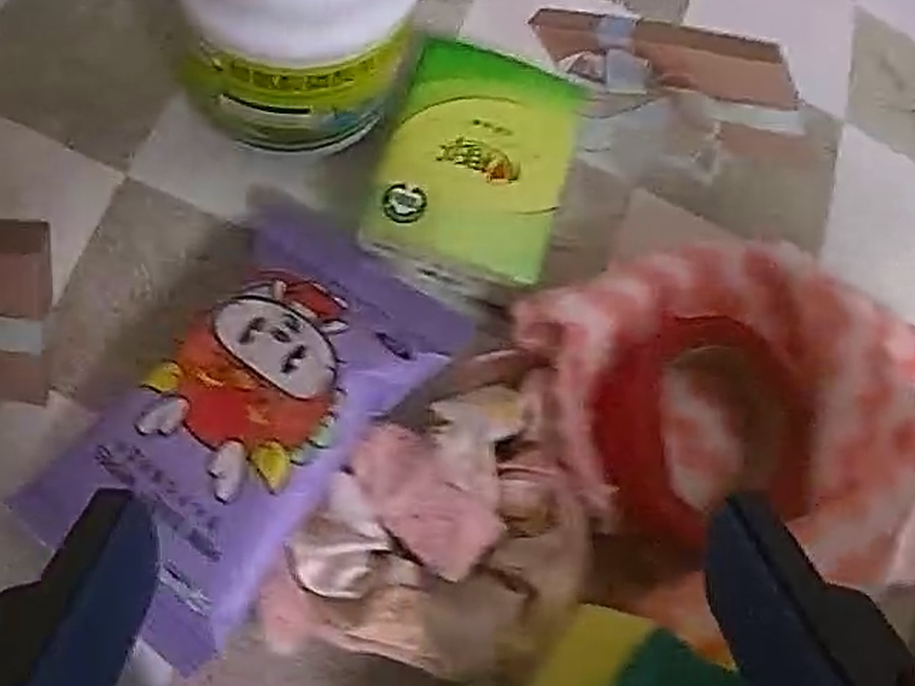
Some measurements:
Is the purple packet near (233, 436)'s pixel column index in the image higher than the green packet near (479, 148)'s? No
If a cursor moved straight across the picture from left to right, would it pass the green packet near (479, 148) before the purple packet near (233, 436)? No
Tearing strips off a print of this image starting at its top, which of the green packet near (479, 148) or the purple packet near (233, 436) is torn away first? The green packet
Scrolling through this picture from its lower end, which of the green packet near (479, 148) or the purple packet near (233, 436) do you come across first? The purple packet
